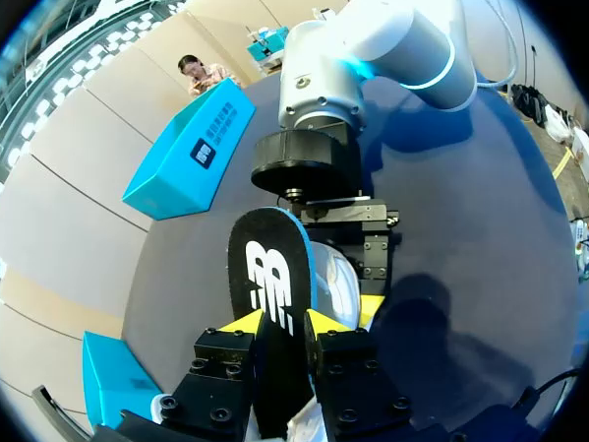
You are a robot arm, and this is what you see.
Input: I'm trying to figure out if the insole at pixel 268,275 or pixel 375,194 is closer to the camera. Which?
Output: insole at pixel 268,275
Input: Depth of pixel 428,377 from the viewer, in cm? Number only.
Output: 12.4
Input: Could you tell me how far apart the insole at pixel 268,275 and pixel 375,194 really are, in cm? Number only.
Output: 18.6
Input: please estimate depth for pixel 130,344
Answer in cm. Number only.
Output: 35.8
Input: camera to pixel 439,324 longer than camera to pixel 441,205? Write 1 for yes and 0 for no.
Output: 0
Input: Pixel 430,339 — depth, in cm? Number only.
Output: 14.4
